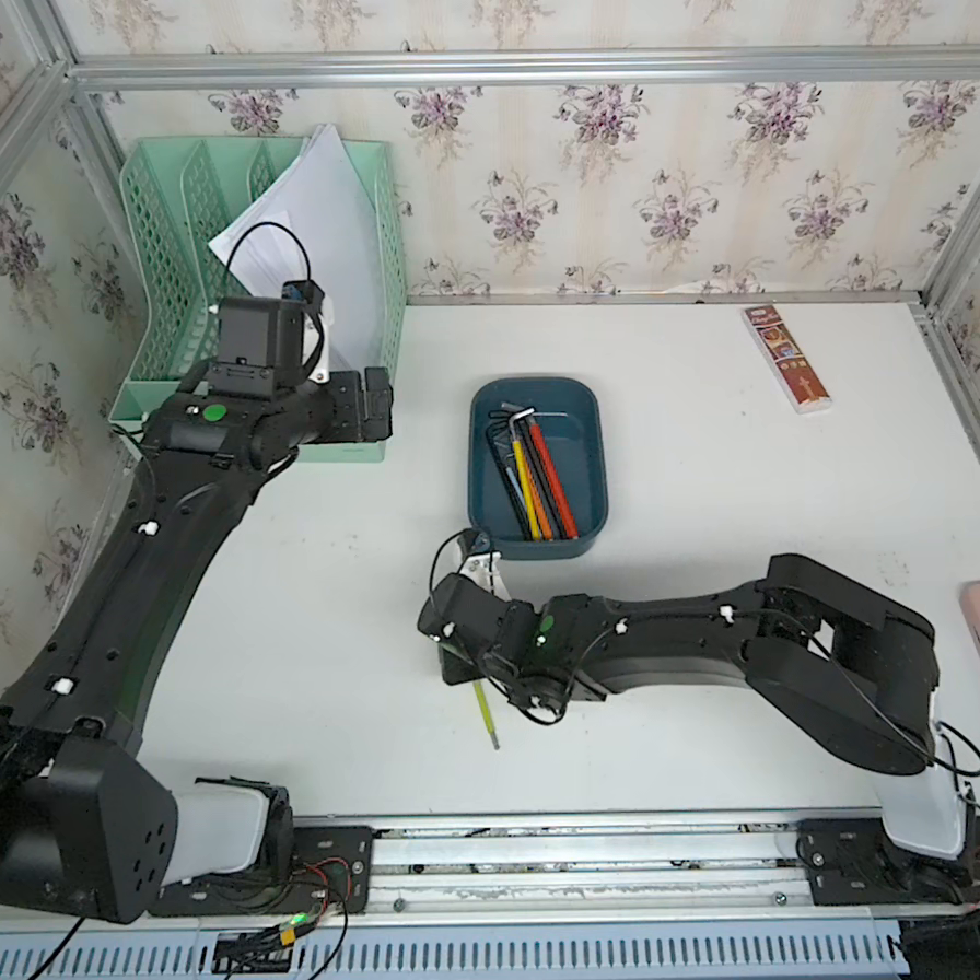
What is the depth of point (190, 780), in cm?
66.2
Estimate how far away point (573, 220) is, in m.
1.180
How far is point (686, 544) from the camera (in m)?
0.981
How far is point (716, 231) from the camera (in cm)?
119.8
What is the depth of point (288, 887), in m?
0.720
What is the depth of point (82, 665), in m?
0.424
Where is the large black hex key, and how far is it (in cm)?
(500, 439), 106.4 cm
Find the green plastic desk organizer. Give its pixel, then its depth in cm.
(181, 195), 99.9 cm
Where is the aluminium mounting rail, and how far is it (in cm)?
(435, 867), 75.9 cm
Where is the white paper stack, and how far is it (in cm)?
(316, 220), 94.9 cm
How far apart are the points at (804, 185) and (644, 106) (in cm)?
26.9
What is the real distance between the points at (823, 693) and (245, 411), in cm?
41.0
